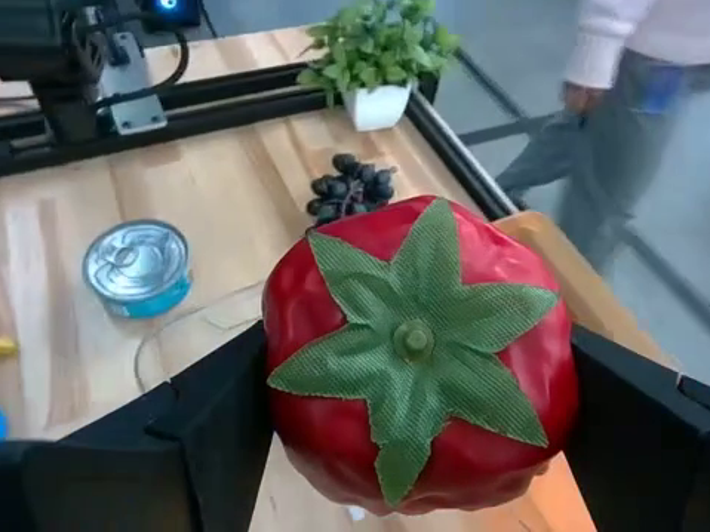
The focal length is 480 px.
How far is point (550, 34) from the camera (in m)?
2.505
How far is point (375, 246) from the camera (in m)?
0.083
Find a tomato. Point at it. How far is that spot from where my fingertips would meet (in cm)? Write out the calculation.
Where the fingertips would meet: pixel (421, 343), depth ≈ 10.9 cm
Tomato: pixel (412, 368), depth ≈ 7.7 cm
Ahead = object depth - fingertip depth = 7.7 - 10.9 = -3.2 cm
Right of the fingertips ≈ -0.4 cm
Down from the fingertips ≈ -0.1 cm
Total distance = √(ahead² + right² + down²) = √((-3.2)² + (-0.4)² + (-0.1)²) = 3.2 cm
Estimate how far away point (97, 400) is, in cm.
36.9
